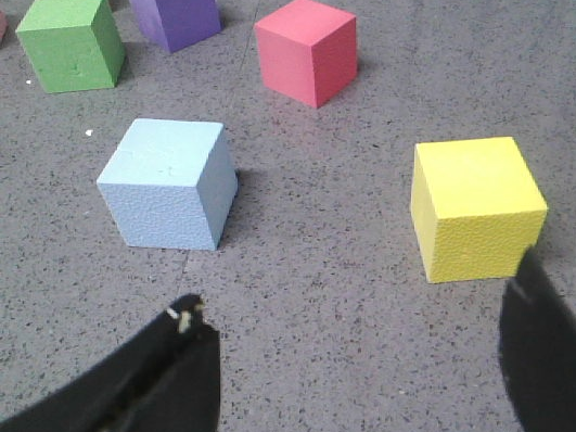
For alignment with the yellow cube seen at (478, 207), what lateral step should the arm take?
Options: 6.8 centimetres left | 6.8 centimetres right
6.8 centimetres right
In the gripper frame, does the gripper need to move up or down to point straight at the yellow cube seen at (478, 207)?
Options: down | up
down
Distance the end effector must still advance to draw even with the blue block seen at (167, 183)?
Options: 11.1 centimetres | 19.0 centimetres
19.0 centimetres
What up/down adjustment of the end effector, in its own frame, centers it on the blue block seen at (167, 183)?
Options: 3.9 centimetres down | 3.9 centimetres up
3.9 centimetres down
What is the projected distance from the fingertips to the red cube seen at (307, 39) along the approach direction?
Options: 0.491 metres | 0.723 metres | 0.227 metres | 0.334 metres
0.334 metres
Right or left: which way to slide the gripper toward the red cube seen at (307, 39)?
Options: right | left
left
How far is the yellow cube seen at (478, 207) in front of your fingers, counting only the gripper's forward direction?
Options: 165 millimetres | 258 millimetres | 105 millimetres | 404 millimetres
165 millimetres
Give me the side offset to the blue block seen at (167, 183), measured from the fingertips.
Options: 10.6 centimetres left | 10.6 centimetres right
10.6 centimetres left
